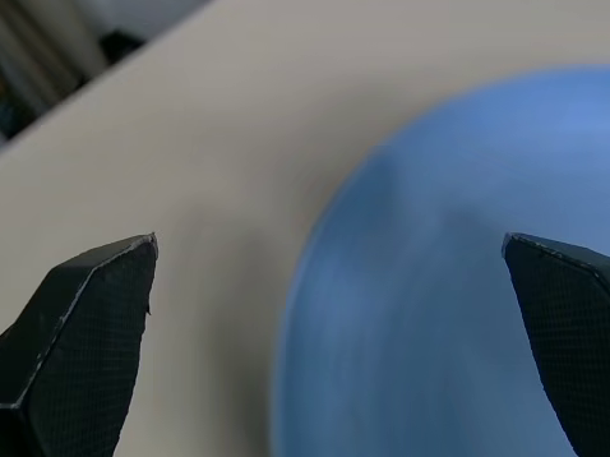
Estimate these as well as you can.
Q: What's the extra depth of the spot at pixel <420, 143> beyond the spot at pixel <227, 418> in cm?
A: approx. 2.3 cm
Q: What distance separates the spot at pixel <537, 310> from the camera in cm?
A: approx. 9.3 cm
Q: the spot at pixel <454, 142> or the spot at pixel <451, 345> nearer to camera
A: the spot at pixel <451, 345>
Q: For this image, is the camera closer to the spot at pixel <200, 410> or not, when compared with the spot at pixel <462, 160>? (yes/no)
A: yes
